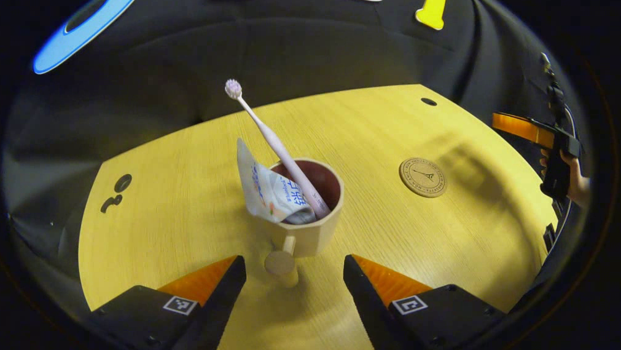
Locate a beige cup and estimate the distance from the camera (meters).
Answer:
(311, 234), 0.137 meters

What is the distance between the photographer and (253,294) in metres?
0.167

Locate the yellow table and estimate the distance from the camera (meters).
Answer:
(179, 205), 0.238 meters

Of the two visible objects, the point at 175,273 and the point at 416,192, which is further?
the point at 416,192

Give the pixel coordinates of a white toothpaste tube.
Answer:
(269, 192)

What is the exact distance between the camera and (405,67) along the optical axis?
471 mm

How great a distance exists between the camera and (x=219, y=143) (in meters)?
0.334

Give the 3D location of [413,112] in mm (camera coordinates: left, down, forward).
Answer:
(-263, -176, 428)

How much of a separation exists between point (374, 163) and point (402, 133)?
128 millimetres

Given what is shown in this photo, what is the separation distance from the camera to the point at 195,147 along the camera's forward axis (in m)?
0.326

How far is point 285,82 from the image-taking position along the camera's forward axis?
14.92 inches

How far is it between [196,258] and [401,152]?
0.363 m

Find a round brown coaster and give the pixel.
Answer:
(422, 177)

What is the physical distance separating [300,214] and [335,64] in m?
0.407

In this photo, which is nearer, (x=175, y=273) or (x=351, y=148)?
(x=175, y=273)

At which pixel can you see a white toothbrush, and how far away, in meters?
(270, 138), 0.155 meters

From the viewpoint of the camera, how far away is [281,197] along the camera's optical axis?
121 millimetres

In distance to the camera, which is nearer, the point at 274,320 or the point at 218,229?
the point at 274,320

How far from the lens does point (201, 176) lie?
0.279 metres

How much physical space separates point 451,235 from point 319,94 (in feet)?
1.457

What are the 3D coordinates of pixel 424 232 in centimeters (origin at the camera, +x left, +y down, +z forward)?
(-15.4, 8.7, 22.0)

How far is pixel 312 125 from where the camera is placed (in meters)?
0.371
